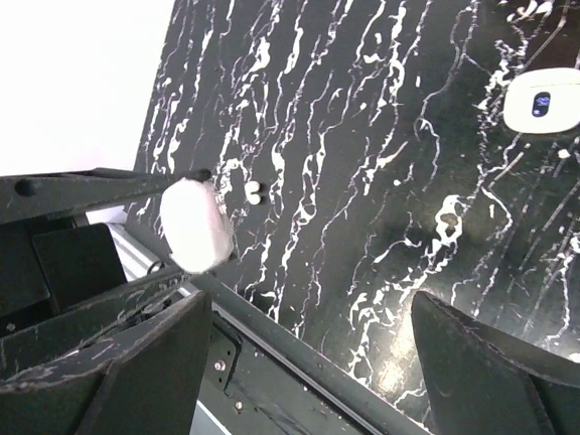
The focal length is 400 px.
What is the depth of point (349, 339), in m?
0.402
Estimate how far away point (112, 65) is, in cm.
62.1
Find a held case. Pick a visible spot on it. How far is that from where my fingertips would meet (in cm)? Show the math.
Where the fingertips would meet: pixel (308, 297), depth ≈ 14.9 cm
Held case: pixel (195, 223), depth ≈ 16.1 cm
Forward = object depth − fingertip depth = 16.1 − 14.9 = 1.2 cm
Right of the fingertips ≈ -4.6 cm
Down from the fingertips ≈ -2.9 cm
Distance = √(forward² + right² + down²) = √(1.2² + (-4.6)² + (-2.9)²) = 5.6 cm
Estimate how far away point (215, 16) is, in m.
0.550
